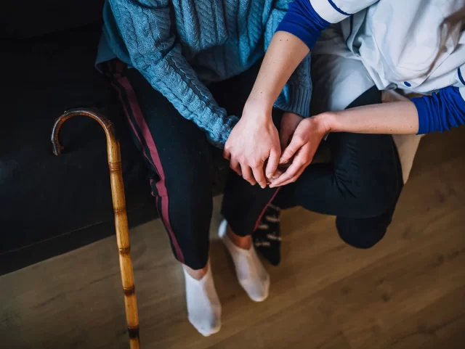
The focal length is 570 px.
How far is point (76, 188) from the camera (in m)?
1.186
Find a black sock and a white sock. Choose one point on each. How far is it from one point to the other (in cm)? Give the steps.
Black sock: pixel (269, 236), depth ~ 154.7 cm
White sock: pixel (247, 268), depth ~ 146.4 cm
Gap in the image plane ~ 9.5 cm
Depth gap = 154.7 - 146.4 = 8.3 cm
Straight-line distance = sqrt(gap in the image plane**2 + depth gap**2) = sqrt(9.5**2 + 8.3**2) = 12.6 cm
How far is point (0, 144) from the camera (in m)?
1.180
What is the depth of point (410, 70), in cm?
116.5
